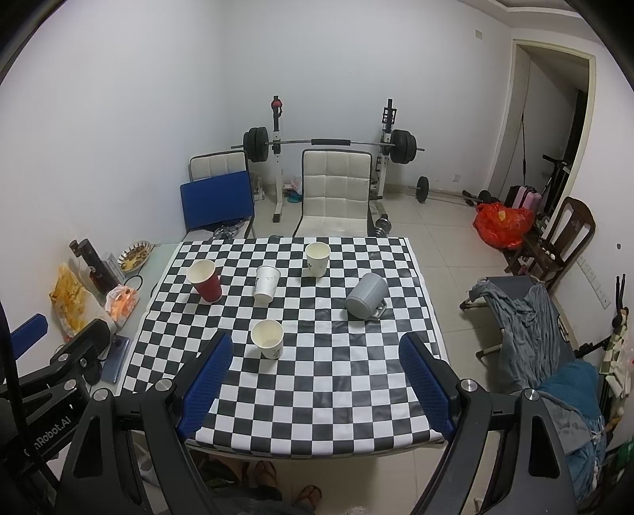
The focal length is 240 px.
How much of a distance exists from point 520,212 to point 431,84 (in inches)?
61.05

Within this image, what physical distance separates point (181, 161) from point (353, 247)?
1.24 metres

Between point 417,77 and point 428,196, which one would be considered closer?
point 417,77

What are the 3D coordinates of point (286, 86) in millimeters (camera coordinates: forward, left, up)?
(1816, 273, 1721)

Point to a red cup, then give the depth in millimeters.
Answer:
(205, 280), 608 millimeters

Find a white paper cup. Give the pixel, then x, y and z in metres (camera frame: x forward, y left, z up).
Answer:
(266,284), at (0.671, 0.135, -0.042)

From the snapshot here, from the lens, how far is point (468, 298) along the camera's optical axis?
61.92 inches

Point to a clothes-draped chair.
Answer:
(527, 317)

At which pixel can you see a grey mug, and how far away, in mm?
(366, 301), 609 mm

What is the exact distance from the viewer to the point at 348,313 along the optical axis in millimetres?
670

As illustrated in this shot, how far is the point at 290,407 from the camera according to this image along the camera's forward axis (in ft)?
1.60

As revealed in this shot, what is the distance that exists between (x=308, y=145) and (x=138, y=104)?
173.5 cm

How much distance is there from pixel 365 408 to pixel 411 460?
832mm

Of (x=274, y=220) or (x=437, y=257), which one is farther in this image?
(x=274, y=220)

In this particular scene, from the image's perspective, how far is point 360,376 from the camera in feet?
1.77

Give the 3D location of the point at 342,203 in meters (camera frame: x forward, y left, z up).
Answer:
(1.455, -0.166, 0.405)

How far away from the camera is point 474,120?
1.93 metres

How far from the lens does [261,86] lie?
1799 millimetres

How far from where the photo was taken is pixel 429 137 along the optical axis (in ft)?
7.09

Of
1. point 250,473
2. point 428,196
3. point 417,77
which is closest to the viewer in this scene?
point 250,473

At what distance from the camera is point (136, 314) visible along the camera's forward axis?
0.65m

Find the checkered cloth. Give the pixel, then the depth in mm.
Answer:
[329, 396], 506 mm
